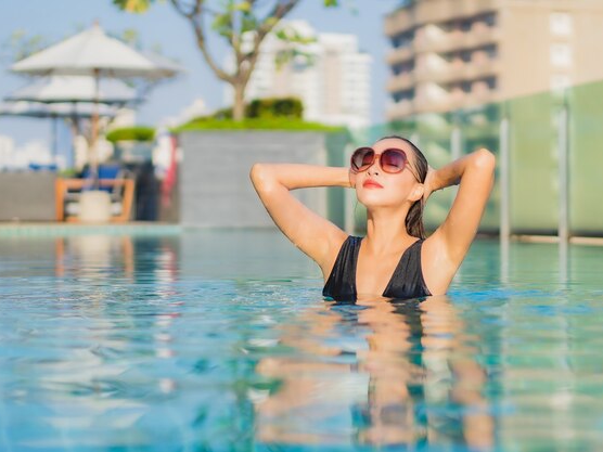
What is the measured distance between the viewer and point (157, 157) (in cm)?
3508

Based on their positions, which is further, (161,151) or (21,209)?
(161,151)

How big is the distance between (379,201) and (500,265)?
17.2ft

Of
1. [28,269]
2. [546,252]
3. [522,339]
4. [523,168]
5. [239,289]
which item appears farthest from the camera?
[523,168]

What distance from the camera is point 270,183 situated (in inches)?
224

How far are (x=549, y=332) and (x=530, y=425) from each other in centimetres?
214

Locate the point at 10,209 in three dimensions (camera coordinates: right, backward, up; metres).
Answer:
(-5.59, -25.83, 0.31)

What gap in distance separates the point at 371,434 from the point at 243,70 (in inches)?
851

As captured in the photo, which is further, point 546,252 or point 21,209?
point 21,209

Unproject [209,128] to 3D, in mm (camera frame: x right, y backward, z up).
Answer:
(-1655, -24270, 1763)

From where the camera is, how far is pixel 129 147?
35.6 m

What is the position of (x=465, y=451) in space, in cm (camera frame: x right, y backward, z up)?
(30, -247, -42)

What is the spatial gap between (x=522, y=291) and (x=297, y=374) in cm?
379

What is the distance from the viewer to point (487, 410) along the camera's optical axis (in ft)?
9.65

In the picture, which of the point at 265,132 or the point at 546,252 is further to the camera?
the point at 265,132

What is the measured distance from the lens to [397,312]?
5.34m

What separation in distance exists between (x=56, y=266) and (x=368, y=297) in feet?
17.1

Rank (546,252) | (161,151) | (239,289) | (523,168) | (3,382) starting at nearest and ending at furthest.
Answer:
(3,382)
(239,289)
(546,252)
(523,168)
(161,151)

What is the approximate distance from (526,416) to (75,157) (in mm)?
46031

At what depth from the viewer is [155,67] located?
22.7 metres

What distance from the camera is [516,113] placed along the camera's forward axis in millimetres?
17157

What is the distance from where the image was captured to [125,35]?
38.2 m

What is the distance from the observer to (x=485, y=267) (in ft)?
32.9
